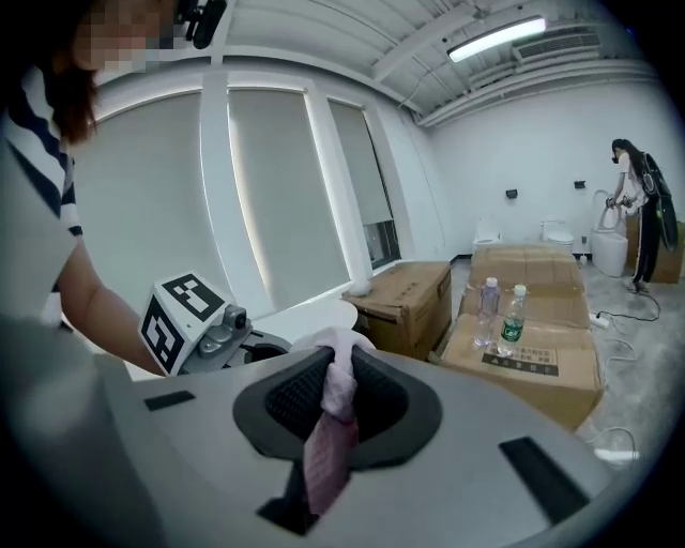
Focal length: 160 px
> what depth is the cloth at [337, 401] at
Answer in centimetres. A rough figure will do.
9 centimetres.
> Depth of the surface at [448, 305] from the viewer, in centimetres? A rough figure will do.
106 centimetres.
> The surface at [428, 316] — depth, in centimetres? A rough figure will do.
78 centimetres.
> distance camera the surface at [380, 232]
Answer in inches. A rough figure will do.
80 inches.
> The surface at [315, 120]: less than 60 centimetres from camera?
No.
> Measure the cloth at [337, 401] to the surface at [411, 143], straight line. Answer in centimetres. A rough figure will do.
268 centimetres.
